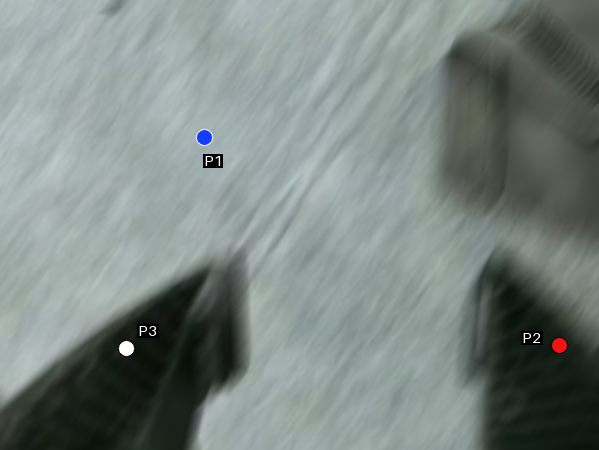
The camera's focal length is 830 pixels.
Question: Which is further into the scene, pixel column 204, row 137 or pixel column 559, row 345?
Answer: Pixel column 204, row 137

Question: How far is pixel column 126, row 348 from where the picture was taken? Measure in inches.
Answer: About 4.3 inches

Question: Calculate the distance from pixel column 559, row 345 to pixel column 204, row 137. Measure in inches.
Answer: About 7.0 inches

